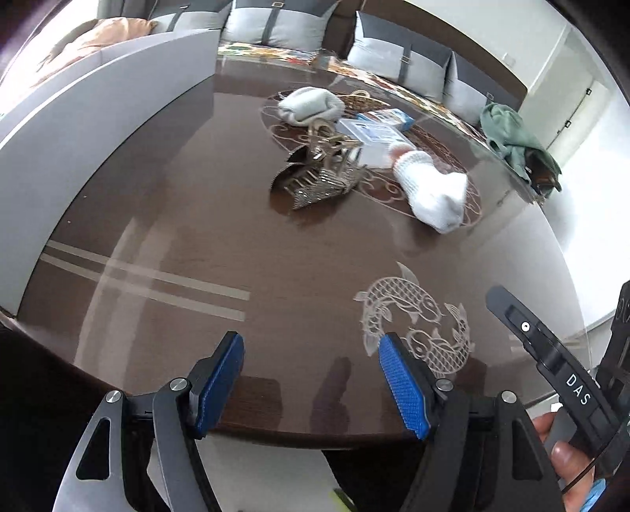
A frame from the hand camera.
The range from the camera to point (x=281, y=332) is 13.8 cm.
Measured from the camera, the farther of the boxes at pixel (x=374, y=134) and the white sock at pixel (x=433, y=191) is the boxes.
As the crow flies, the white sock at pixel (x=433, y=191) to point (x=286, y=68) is 47.5 cm.
